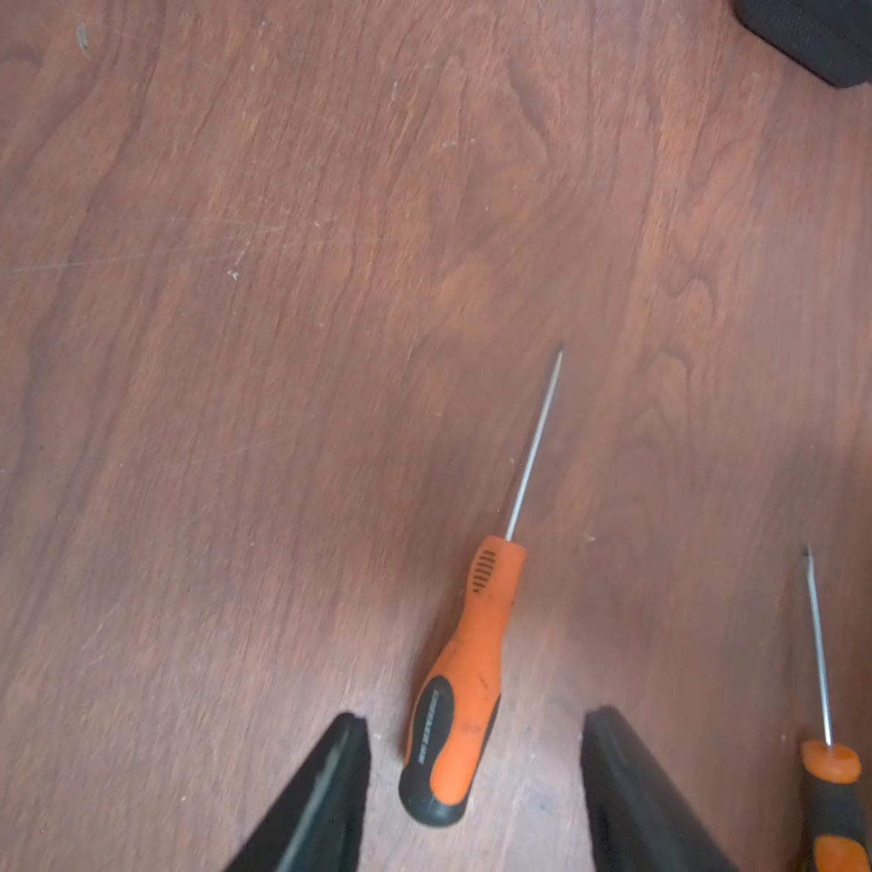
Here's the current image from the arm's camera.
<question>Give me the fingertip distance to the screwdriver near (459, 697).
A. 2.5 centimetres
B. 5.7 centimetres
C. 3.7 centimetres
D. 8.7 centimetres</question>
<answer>B.</answer>
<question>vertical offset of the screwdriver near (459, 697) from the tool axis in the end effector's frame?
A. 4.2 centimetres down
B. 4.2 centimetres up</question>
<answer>A.</answer>
